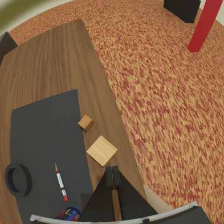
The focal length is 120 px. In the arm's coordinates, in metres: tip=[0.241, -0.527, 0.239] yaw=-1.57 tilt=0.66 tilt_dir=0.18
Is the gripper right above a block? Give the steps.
Block: pixel (102, 151)
Where the gripper would land if lowered vertically: (115, 162)
Error right in the picture ≈ -0.024 m
Error up in the picture ≈ 0.026 m
Picture right, in the arm's axes = (cos(yaw), sin(yaw)) = (cos(-1.57), sin(-1.57)) = (0.001, -1.000)
Picture up, in the arm's axes = (-sin(yaw), cos(yaw)) = (1.000, 0.001)
Move = error right · picture right + error up · picture up = -0.024 · (0.001, -1.000) + 0.026 · (1.000, 0.001) = (0.026, 0.024) m
Goal = tip + move = (0.241, -0.527) + (0.026, 0.024) = (0.267, -0.503) m
Length of the move = √(0.026² + 0.024²) = 0.035 m
Lined up (within 0.02 m)? 0.035 ≥ 0.02, so no
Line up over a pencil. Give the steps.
Pencil: pixel (61, 183)
Where the gripper would land if lowered vertically: (115, 162)
Error right in the picture ≈ -0.134 m
Error up in the picture ≈ -0.054 m
Picture right, in the arm's axes = (cos(yaw), sin(yaw)) = (cos(-1.57), sin(-1.57)) = (0.001, -1.000)
Picture up, in the arm's axes = (-sin(yaw), cos(yaw)) = (1.000, 0.001)
Move = error right · picture right + error up · picture up = -0.134 · (0.001, -1.000) + (-0.054) · (1.000, 0.001) = (-0.054, 0.134) m
Goal = tip + move = (0.241, -0.527) + (-0.054, 0.134) = (0.187, -0.393) m
Length of the move = √((-0.054)² + 0.134²) = 0.144 m
Lined up to begin with (within 0.02 m)? 0.144 ≥ 0.02, so no
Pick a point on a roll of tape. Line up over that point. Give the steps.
Roll of tape: pixel (25, 179)
Where the gripper would land if lowered vertically: (115, 162)
Error right in the picture ≈ -0.239 m
Error up in the picture ≈ -0.054 m
Picture right, in the arm's axes = (cos(yaw), sin(yaw)) = (cos(-1.57), sin(-1.57)) = (0.001, -1.000)
Picture up, in the arm's axes = (-sin(yaw), cos(yaw)) = (1.000, 0.001)
Move = error right · picture right + error up · picture up = -0.239 · (0.001, -1.000) + (-0.054) · (1.000, 0.001) = (-0.054, 0.239) m
Goal = tip + move = (0.241, -0.527) + (-0.054, 0.239) = (0.187, -0.288) m
Length of the move = √((-0.054)² + 0.239²) = 0.245 m
Lined up to begin with (within 0.02 m)? 0.245 ≥ 0.02, so no
